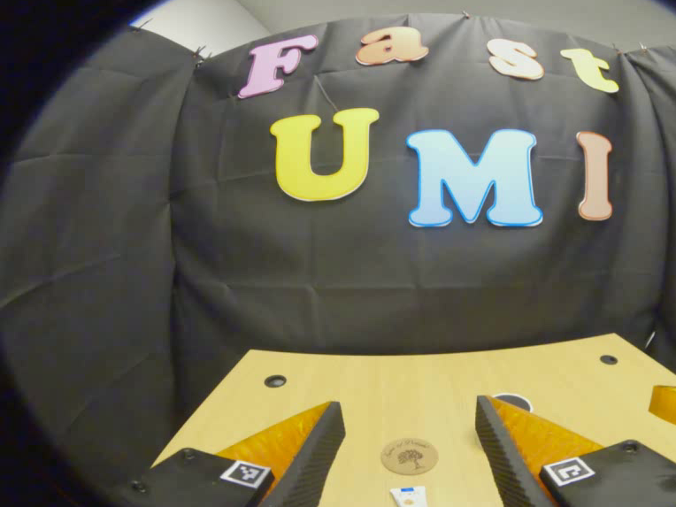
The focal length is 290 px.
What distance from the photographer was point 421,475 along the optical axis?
31.5cm

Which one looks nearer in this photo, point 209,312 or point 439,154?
point 439,154

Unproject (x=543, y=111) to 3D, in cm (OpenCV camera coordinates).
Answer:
(59.6, -53.5, 60.1)

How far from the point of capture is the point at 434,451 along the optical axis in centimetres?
36.5

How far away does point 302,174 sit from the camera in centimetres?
79.4

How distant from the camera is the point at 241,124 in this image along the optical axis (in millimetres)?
860

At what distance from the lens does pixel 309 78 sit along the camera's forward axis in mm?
802

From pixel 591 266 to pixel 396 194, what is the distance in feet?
2.077

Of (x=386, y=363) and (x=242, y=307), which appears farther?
(x=242, y=307)

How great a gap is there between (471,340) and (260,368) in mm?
606

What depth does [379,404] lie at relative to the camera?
0.529 m

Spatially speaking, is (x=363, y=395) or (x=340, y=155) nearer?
(x=363, y=395)

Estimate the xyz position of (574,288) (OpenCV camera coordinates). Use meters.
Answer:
(0.667, 0.106, 0.588)

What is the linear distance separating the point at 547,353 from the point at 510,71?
104.2 cm

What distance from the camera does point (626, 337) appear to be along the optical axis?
52.0 cm

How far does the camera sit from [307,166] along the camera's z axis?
0.790 m

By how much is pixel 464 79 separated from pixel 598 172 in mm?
546

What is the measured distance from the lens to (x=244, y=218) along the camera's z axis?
2.760 ft

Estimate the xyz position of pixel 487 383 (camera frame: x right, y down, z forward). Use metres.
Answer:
(0.331, 0.346, 0.516)

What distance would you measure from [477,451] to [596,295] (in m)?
0.646

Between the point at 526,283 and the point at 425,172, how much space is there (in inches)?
17.62
